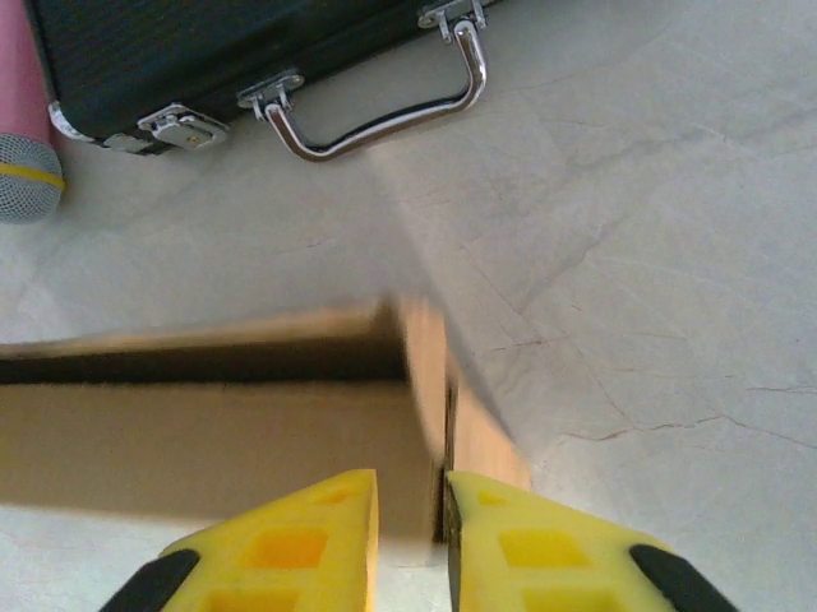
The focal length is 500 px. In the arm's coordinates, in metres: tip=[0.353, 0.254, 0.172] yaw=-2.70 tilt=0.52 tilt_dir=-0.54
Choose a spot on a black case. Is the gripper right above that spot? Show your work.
Black case: at (120, 58)
Going straight down, the gripper lands at: (507, 369)
Gap right in the image ~ -0.159 m
Gap up in the image ~ 0.144 m
Image right, in the arm's axes = (cos(yaw), sin(yaw)) = (cos(-2.70), sin(-2.70)) = (-0.904, -0.427)
Image up, in the arm's axes = (-sin(yaw), cos(yaw)) = (0.427, -0.904)
Move = gap right * image right + gap up * image up = -0.159 * (-0.904, -0.427) + 0.144 * (0.427, -0.904) = (0.205, -0.062) m
Goal = tip + move = (0.353, 0.254) + (0.205, -0.062) = (0.558, 0.192) m
Distance to move = sqrt(0.205**2 + (-0.062)**2) = 0.214 m
Lined up (within 0.02 m)? 0.214 >= 0.02, so no
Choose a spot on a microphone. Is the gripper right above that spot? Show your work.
Microphone: at (32, 184)
Going straight down, the gripper lands at: (507, 369)
Gap right in the image ~ -0.267 m
Gap up in the image ~ 0.104 m
Image right, in the arm's axes = (cos(yaw), sin(yaw)) = (cos(-2.70), sin(-2.70)) = (-0.904, -0.427)
Image up, in the arm's axes = (-sin(yaw), cos(yaw)) = (0.427, -0.904)
Move = gap right * image right + gap up * image up = -0.267 * (-0.904, -0.427) + 0.104 * (0.427, -0.904) = (0.286, 0.020) m
Goal = tip + move = (0.353, 0.254) + (0.286, 0.020) = (0.639, 0.274) m
Distance to move = sqrt(0.286**2 + 0.020**2) = 0.287 m
Lined up (within 0.02 m)? 0.287 >= 0.02, so no
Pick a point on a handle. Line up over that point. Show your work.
Handle: at (396, 121)
Going straight down, the gripper lands at: (507, 369)
Gap right in the image ~ -0.049 m
Gap up in the image ~ 0.118 m
Image right, in the arm's axes = (cos(yaw), sin(yaw)) = (cos(-2.70), sin(-2.70)) = (-0.904, -0.427)
Image up, in the arm's axes = (-sin(yaw), cos(yaw)) = (0.427, -0.904)
Move = gap right * image right + gap up * image up = -0.049 * (-0.904, -0.427) + 0.118 * (0.427, -0.904) = (0.095, -0.086) m
Goal = tip + move = (0.353, 0.254) + (0.095, -0.086) = (0.448, 0.168) m
Distance to move = sqrt(0.095**2 + (-0.086)**2) = 0.128 m
Lined up already (within 0.02 m)? 0.128 >= 0.02, so no
